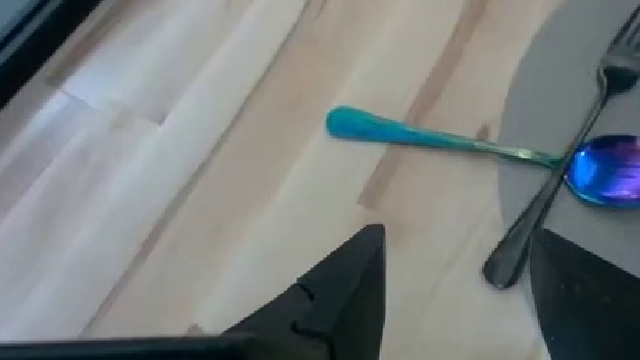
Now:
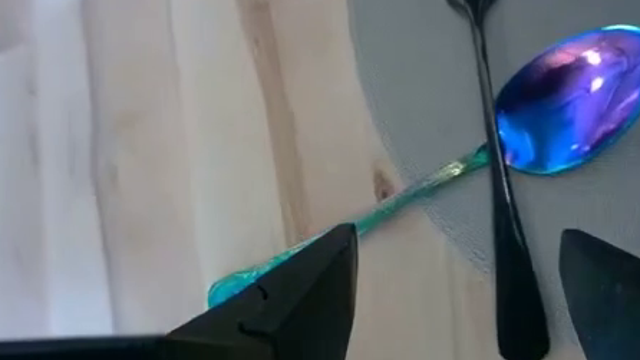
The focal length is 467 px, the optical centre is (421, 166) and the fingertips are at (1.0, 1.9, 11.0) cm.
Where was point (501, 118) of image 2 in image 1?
[582, 152]
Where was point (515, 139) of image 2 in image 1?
[583, 166]
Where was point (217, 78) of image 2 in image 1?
[432, 1]
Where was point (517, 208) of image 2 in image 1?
[550, 205]
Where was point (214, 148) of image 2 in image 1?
[401, 35]
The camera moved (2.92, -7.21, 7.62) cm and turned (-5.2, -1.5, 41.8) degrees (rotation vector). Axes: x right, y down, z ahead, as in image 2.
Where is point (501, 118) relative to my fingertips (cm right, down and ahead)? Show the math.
Same point in image 1: (582, 152)
Lens distortion: small
Corrected for the turn = (582, 152) rotated by (5.2, 1.5, -41.8) degrees = (531, 2)
Parallax in y = 2 − 118 = -116 px
Pixels from centre = 2 − 166 = -164 px
Depth = (focal length × move down − pixels from centre × move ahead) ÷ parallax = (467 × (-7.21) − (-164) × 7.62) ÷ (-116) = (-3367.07 − (-1249.68)) ÷ (-116) = -2117.39 ÷ (-116) = 18.3 cm
Right of the camera = (x − centre x) × depth ÷ focal length = (501 − 421) × 18.3 ÷ 467 = 3.1 cm
Down from the camera = (y − centre y) × depth ÷ focal length = (118 − 166) × 18.3 ÷ 467 = -1.9 cm
From the fingertips = (right, down, depth) − fingertips = (3.1, -1.9, 18.3) − (1.0, 1.9, 11.0) = (2.1, -3.8, 7.3) cm
Between the fingers? no
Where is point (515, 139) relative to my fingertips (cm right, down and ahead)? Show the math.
Same point in image 1: (583, 166)
Lens distortion: small
Corrected for the turn = (583, 166) rotated by (5.2, 1.5, -41.8) degrees = (541, 12)
Parallax in y = 12 − 139 = -127 px
Pixels from centre = 12 − 166 = -154 px
Depth = (focal length × move down − pixels from centre × move ahead) ÷ parallax = (467 × (-7.21) − (-154) × 7.62) ÷ (-127) = (-3367.07 − (-1173.48)) ÷ (-127) = -2193.59 ÷ (-127) = 17.3 cm
Right of the camera = (x − centre x) × depth ÷ focal length = (515 − 421) × 17.3 ÷ 467 = 3.5 cm
Down from the camera = (y − centre y) × depth ÷ focal length = (139 − 166) × 17.3 ÷ 467 = -1.0 cm
From the fingertips = (right, down, depth) − fingertips = (3.5, -1.0, 17.3) − (1.0, 1.9, 11.0) = (2.5, -2.9, 6.3) cm
Between the fingers? no
